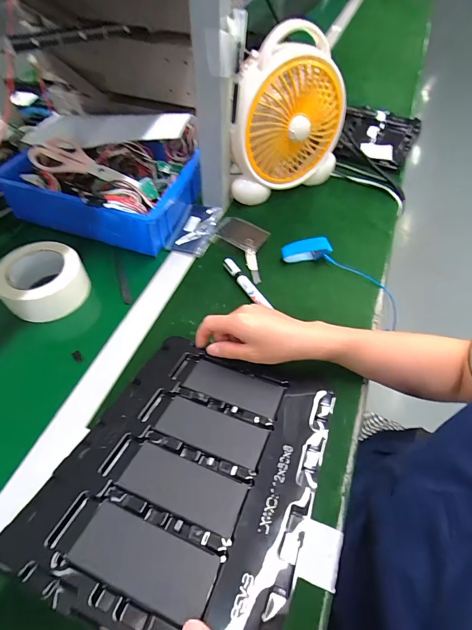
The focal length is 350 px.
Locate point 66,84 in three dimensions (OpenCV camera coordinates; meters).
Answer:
(-0.324, -0.441, 0.673)

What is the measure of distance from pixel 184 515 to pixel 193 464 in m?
0.045

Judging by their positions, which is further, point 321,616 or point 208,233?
point 208,233

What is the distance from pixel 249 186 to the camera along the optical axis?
2.081 feet

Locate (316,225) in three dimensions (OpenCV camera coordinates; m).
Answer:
(0.141, -0.157, 0.622)

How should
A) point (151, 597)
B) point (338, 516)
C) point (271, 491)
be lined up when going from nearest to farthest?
point (151, 597) → point (271, 491) → point (338, 516)

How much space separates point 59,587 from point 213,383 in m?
0.219

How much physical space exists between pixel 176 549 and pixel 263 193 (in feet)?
1.856

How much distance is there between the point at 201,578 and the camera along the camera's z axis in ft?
0.867

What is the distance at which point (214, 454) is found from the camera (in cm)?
34.3

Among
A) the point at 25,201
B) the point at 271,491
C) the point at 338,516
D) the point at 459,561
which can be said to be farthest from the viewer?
the point at 25,201

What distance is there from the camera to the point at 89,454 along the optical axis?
330 millimetres

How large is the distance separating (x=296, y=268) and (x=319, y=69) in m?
0.330

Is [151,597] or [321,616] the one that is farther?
[321,616]

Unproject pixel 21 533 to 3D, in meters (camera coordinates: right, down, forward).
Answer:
(-0.165, 0.168, 0.270)

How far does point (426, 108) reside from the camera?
87.25 inches

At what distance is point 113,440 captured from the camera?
34.2 centimetres

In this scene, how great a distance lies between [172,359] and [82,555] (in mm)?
213

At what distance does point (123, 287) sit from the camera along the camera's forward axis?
53.4 cm

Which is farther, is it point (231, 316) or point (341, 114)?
point (341, 114)

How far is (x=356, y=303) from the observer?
52.5cm

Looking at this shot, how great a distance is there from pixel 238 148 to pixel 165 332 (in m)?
0.319

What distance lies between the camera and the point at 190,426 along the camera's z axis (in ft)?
1.194
